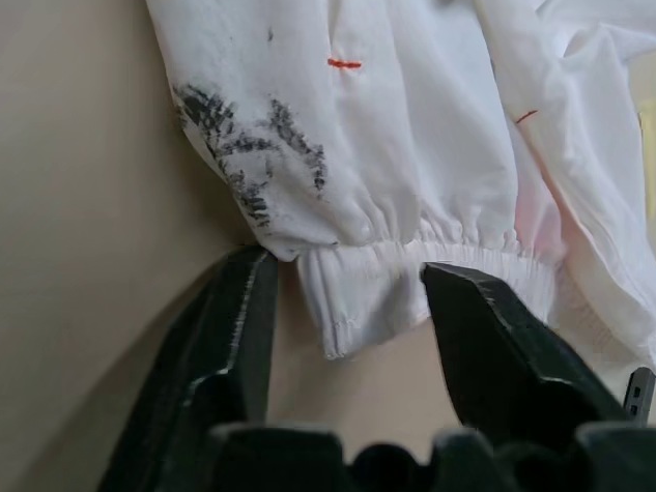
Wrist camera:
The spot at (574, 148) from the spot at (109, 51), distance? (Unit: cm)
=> 14.9cm
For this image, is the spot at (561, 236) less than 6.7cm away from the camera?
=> Nope
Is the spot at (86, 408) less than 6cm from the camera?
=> Nope
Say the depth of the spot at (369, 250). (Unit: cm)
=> 9.9cm
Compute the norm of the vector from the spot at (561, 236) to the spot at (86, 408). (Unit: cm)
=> 16.5cm
